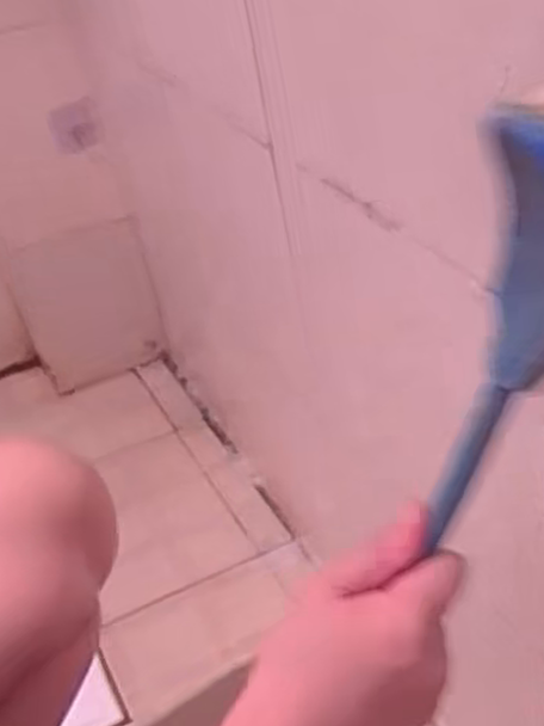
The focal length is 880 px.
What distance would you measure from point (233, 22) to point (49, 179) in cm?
34.4

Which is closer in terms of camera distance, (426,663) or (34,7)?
(426,663)

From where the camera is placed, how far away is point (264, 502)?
3.532ft

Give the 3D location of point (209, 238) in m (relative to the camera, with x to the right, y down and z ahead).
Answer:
(-0.077, -0.158, 1.217)

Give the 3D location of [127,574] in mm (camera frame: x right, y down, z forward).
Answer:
(-162, 241, 995)

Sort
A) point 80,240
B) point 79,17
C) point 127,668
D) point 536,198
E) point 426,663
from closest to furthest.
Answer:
point 536,198, point 426,663, point 127,668, point 79,17, point 80,240

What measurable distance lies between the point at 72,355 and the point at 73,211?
0.768ft

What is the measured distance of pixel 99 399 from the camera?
4.398ft

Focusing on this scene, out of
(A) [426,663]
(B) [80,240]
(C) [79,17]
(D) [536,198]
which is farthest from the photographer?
(B) [80,240]

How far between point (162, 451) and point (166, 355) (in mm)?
204

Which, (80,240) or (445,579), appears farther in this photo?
(80,240)

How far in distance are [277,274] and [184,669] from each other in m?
0.55

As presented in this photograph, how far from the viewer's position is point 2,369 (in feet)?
4.62

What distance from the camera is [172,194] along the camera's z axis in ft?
3.91

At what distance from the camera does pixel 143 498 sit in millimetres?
1106

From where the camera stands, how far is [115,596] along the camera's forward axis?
97.2 centimetres

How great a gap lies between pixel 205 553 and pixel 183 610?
0.08 metres

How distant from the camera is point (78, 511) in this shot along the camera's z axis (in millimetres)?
538

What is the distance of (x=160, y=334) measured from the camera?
4.396ft

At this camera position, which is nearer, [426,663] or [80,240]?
[426,663]

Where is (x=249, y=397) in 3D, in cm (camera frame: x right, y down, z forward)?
(-2.9, 5.3, 128.1)

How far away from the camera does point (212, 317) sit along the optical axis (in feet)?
4.18

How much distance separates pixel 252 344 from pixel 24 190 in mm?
348
